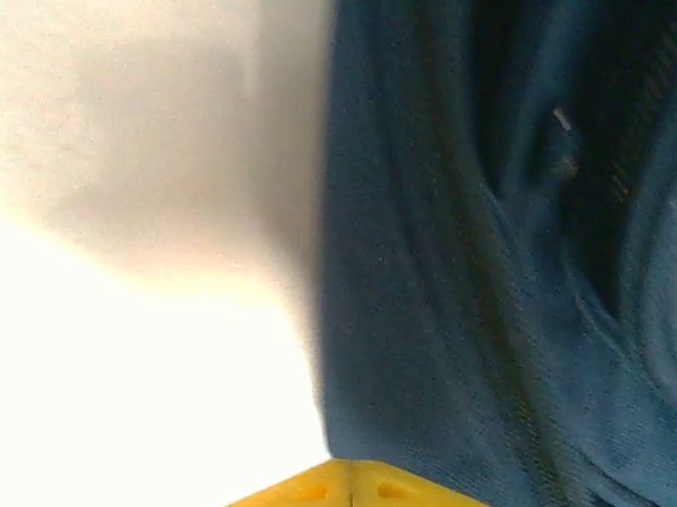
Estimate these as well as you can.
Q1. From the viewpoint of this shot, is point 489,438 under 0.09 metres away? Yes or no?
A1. no

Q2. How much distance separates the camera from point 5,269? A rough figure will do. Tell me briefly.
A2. Estimated at 0.12 metres.

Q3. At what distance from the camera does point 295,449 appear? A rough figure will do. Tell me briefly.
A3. Around 0.14 metres.

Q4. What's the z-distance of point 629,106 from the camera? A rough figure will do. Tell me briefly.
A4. That's 0.12 metres.

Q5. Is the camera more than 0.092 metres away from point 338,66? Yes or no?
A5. yes

